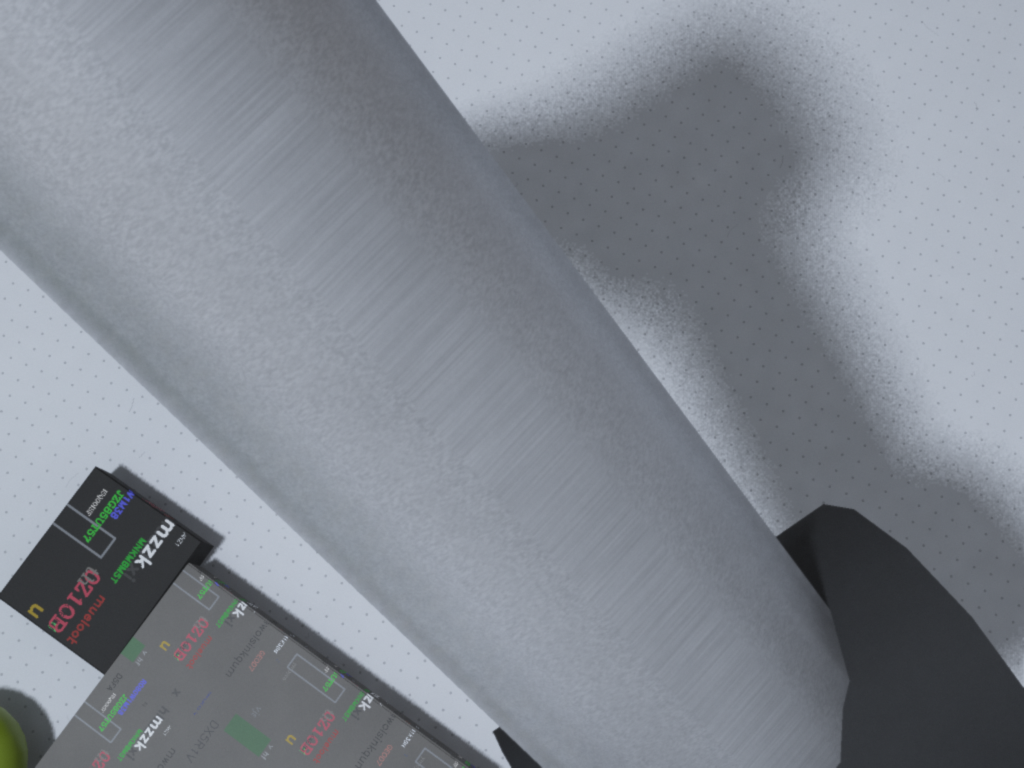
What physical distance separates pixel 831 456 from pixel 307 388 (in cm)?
55.4

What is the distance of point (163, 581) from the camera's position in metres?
0.680

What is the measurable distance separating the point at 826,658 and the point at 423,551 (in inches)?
4.06

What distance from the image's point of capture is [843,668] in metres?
0.290

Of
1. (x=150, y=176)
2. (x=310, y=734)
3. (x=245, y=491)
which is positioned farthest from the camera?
(x=245, y=491)

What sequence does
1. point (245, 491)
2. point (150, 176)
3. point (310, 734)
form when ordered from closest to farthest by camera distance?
point (150, 176) → point (310, 734) → point (245, 491)

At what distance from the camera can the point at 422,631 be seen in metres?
0.251

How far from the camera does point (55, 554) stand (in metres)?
0.682

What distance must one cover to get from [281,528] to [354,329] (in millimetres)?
526

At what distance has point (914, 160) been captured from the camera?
75.7 centimetres

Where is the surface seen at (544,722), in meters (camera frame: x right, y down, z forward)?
(0.006, 0.067, 0.263)

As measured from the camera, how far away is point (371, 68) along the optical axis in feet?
0.661

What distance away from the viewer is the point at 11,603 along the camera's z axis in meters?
0.677

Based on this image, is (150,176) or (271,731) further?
(271,731)

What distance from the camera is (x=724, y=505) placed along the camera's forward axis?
0.865 ft

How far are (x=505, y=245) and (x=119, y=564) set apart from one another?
51.6 centimetres

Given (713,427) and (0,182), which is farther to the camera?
(713,427)

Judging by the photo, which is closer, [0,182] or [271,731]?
[0,182]

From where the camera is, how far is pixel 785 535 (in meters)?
0.337

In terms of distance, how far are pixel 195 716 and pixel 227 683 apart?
0.073ft

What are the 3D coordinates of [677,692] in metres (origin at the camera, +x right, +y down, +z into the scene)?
(0.032, 0.060, 0.257)

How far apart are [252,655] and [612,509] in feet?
1.544

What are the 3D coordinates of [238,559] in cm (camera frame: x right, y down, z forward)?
(-14.6, 9.4, 71.0)
